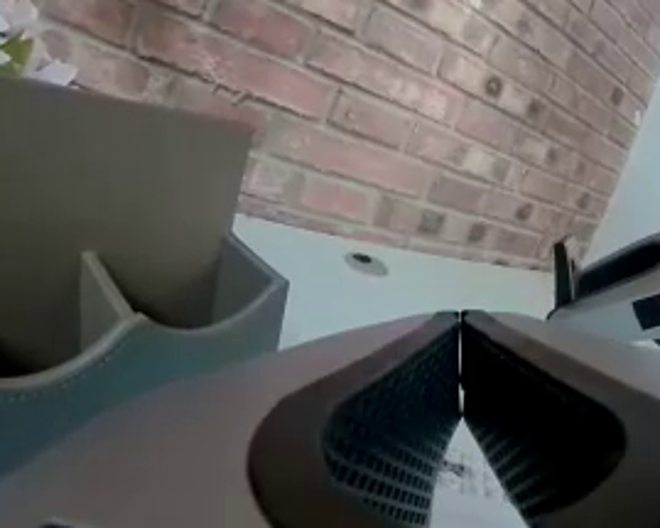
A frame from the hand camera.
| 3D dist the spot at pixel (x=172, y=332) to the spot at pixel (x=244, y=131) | 107 mm |
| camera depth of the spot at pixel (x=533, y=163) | 568 mm |
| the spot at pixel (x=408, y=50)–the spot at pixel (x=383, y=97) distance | 72 mm |
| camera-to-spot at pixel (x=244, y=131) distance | 199 mm |
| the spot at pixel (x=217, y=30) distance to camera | 377 mm |
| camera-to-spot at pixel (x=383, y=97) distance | 454 mm |
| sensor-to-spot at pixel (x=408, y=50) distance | 425 mm |
